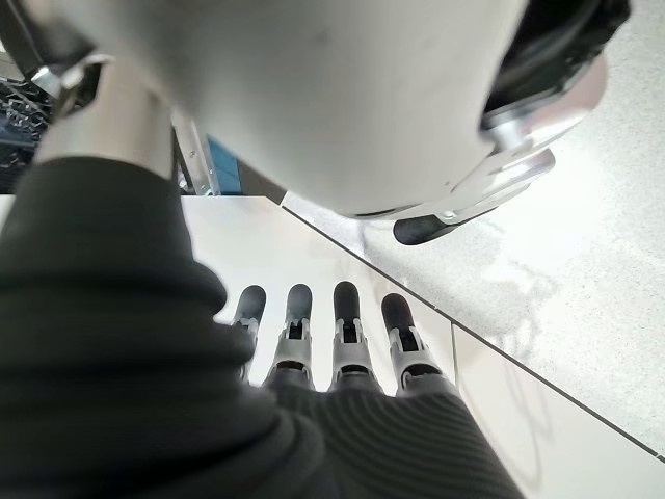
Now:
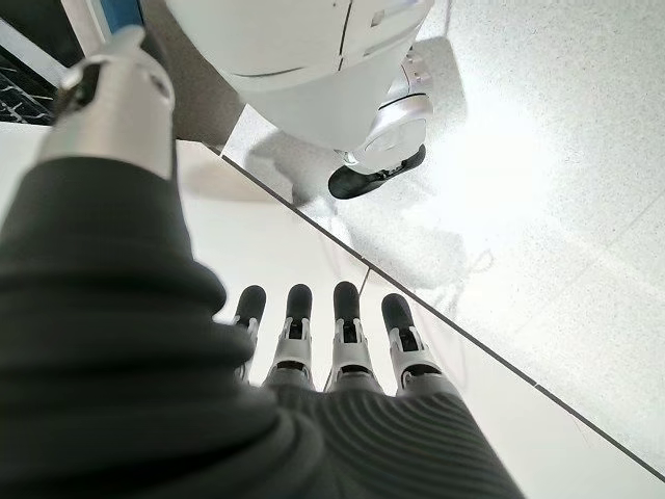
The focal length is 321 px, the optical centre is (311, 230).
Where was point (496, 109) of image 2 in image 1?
[578, 145]
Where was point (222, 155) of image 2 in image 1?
[282, 205]
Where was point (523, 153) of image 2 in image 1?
[616, 189]
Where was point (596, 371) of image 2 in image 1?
out of view
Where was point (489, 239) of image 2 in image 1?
[586, 286]
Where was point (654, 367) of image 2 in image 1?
out of view
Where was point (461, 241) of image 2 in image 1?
[552, 289]
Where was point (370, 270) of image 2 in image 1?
[453, 326]
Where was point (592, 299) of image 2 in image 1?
out of view
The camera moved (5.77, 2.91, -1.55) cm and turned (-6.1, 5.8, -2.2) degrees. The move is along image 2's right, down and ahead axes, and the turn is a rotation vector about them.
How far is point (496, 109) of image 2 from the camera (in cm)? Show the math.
Match in image 1: (578, 145)
Lens distortion: too large to triangulate
Depth ≈ 55.6 cm
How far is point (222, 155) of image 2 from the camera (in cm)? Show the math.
Match in image 1: (282, 205)
Lens distortion: small
Without the rotation = (282, 205) rotated by (6.1, -5.8, 2.2) degrees = (250, 168)
Parallax in x = 250 - 222 = 28 px
Pixels from centre = 250 - 311 = -61 px
Depth = (focal length * move right - pixels from centre * move ahead) / parallax = (321 * 5.77 - (-61) * (-1.55)) / 28 = (1852.17 - 94.55) / 28 = 1757.62 / 28 = 62.8 cm
